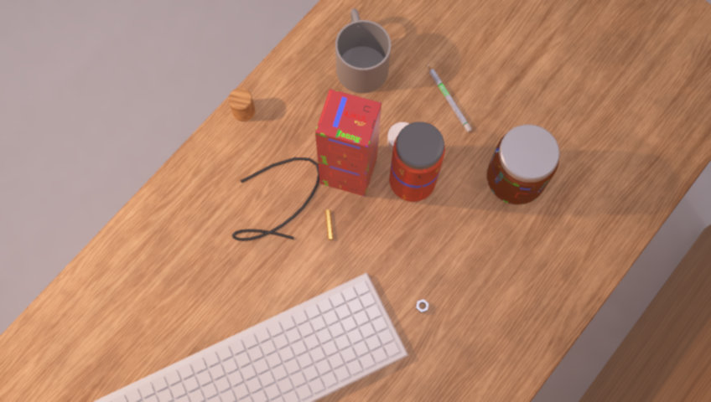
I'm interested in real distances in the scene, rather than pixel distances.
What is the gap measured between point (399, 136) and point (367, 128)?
69mm

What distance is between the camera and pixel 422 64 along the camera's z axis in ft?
4.430

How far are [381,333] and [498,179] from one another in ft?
0.888

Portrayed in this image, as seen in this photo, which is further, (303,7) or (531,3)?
(303,7)

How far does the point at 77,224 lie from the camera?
197.4 centimetres

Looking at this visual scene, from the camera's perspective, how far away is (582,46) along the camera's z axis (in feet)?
4.468

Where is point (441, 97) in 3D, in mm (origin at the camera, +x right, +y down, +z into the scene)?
(131, -158, 1334)

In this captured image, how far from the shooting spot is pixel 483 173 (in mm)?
1296

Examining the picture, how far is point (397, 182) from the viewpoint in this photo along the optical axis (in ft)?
4.031

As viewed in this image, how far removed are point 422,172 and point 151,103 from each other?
1091 mm

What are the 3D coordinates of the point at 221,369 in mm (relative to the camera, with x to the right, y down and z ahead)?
(-182, 230, 1189)

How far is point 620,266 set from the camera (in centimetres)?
125.4

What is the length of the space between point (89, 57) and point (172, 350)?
3.660 ft

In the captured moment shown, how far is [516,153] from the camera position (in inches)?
46.82

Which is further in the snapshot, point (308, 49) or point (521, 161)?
point (308, 49)

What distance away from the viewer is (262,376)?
1187mm

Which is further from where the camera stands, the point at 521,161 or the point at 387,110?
the point at 387,110

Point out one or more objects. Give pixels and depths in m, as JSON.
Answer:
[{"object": "jar", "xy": [523, 164], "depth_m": 1.185}, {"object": "box", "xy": [348, 141], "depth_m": 1.095}]
